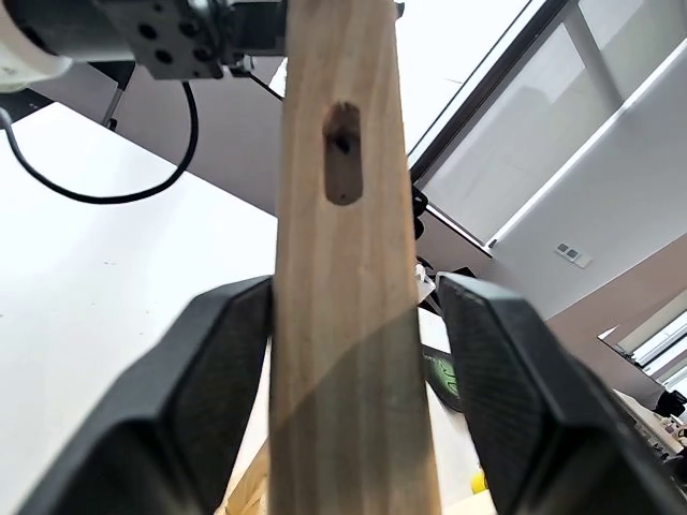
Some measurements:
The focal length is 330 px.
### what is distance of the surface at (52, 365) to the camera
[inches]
11.9

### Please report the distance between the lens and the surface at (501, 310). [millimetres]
70

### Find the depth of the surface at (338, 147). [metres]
0.104

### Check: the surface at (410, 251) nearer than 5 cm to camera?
Nope.

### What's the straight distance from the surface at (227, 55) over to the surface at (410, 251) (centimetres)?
16.7

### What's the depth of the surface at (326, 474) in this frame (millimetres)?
77

